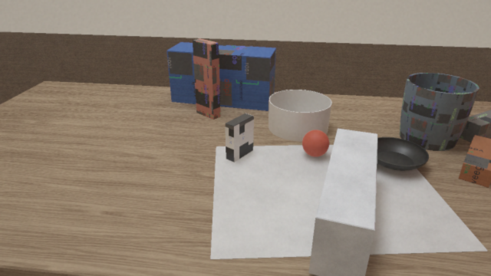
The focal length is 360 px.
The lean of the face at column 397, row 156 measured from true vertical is 88 degrees.
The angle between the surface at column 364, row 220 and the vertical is 90 degrees.
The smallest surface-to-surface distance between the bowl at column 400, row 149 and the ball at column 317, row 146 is 2.2 inches.
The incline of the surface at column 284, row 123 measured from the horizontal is 89 degrees.
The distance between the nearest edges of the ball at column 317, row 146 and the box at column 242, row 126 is 3.1 inches.
